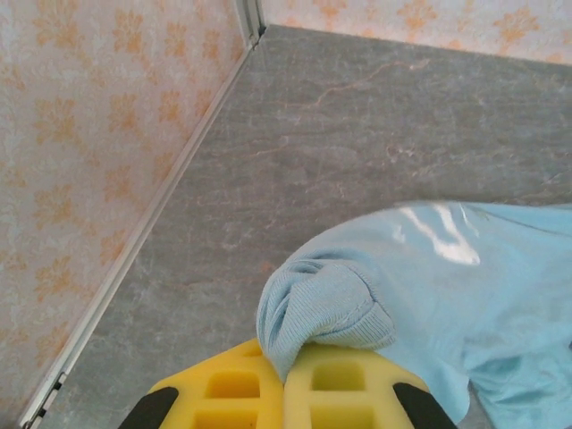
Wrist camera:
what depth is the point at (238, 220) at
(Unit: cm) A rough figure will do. ~46 cm
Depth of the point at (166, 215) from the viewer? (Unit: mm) ~480 mm
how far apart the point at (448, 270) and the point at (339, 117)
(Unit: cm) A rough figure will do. ~27 cm
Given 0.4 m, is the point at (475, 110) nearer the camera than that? No
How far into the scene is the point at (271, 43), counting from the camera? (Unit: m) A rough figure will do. ~0.61 m
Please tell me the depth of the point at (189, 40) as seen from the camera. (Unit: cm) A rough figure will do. ~52 cm
